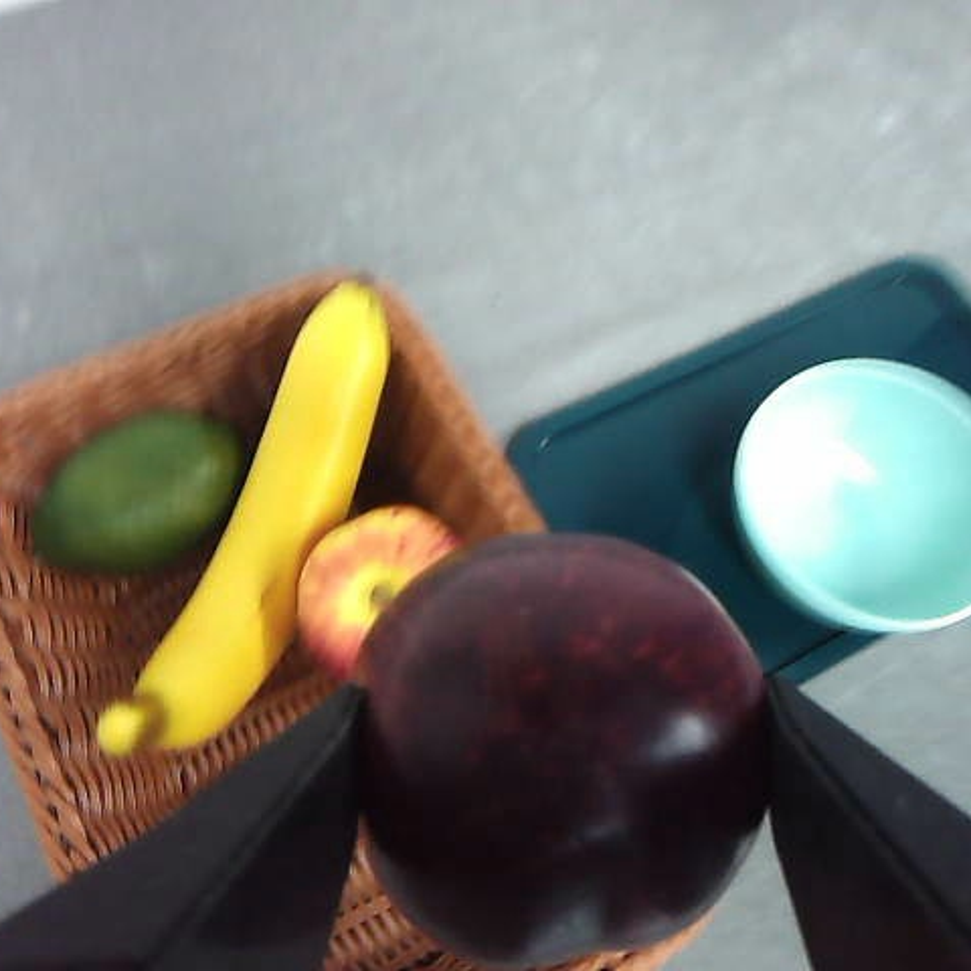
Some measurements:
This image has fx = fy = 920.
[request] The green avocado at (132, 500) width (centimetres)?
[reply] 5.5 centimetres
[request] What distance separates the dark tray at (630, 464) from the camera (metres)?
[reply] 0.443 metres
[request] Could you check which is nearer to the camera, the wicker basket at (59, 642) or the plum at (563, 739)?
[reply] The plum
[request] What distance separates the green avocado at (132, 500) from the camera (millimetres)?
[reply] 350 millimetres
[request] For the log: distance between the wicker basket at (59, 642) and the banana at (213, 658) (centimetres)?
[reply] 6.9 centimetres
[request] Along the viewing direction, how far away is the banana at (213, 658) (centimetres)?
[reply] 32.7 centimetres
